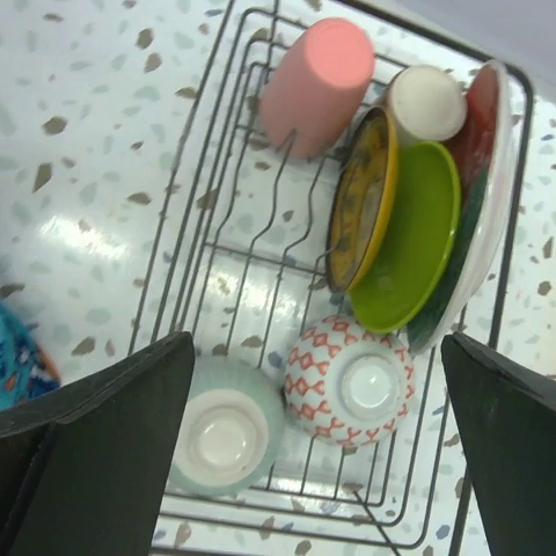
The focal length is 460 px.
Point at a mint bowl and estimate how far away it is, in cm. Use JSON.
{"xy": [224, 434], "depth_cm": 32.6}
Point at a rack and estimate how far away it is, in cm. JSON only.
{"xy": [235, 249], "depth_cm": 41.6}
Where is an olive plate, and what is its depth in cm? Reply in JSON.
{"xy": [358, 198], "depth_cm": 37.2}
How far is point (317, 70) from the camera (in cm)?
31.4
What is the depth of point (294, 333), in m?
0.425
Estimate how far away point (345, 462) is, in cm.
42.9
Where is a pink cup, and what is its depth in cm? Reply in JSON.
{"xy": [316, 81], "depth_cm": 32.0}
